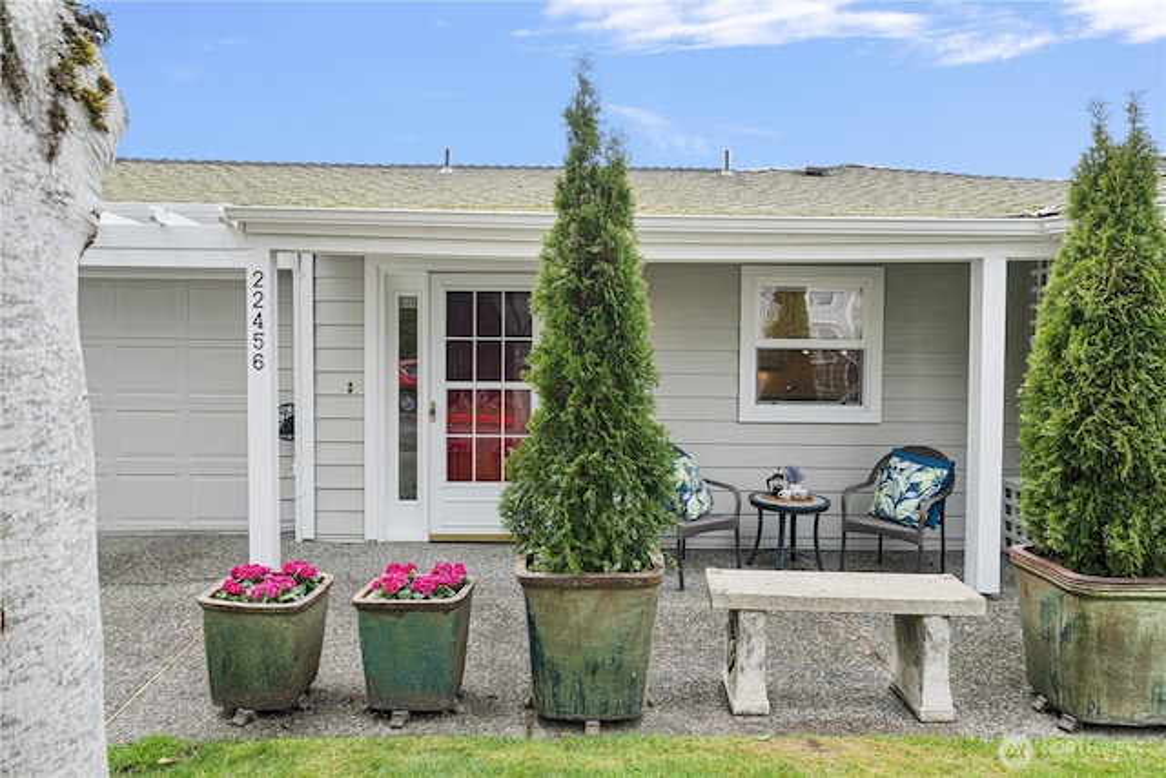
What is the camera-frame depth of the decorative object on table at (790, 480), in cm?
534.4
